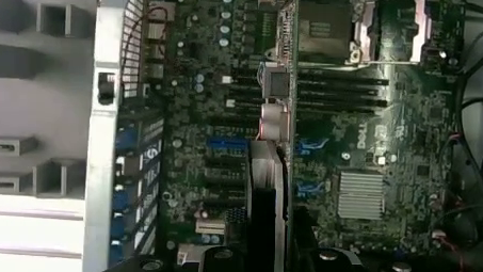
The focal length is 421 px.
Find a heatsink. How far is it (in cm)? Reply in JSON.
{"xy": [362, 193], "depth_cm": 40.8}
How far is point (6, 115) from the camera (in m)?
0.42
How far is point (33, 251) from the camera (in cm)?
42.4
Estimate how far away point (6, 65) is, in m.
0.37
